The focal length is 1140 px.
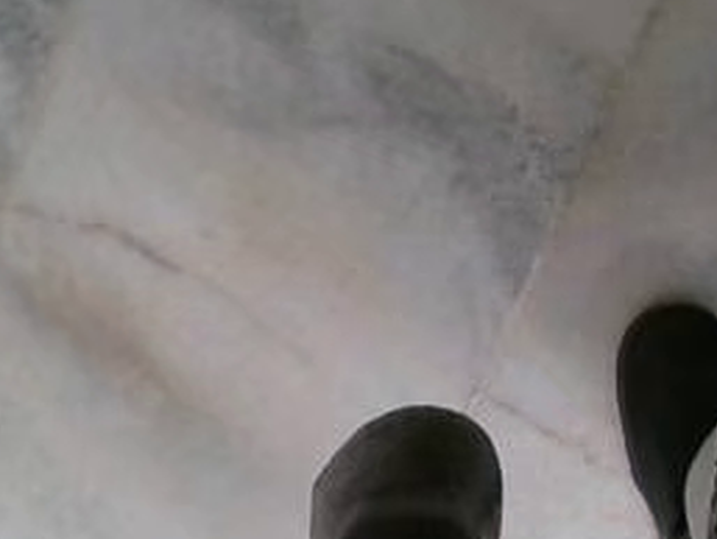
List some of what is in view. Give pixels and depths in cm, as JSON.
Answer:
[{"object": "floor", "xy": [20, 249], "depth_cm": 64.4}]

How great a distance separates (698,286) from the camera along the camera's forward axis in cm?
58.6

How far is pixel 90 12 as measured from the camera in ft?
2.065

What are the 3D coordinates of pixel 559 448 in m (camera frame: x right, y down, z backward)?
(0.109, 0.097, -0.602)

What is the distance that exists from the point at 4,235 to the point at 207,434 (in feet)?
0.502

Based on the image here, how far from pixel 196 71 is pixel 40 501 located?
252 millimetres

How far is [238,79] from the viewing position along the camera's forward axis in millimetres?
620

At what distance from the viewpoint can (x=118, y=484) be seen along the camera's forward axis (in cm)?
64.3

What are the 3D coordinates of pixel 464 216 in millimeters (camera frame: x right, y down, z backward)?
(57, -27, -605)

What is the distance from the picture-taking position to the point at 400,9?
0.604 m

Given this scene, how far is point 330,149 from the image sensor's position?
2.017 ft

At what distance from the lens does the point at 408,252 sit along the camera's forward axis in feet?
2.005

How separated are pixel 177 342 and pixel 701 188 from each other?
29.3cm

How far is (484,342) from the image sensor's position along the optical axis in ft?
1.991

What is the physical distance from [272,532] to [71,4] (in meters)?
0.301
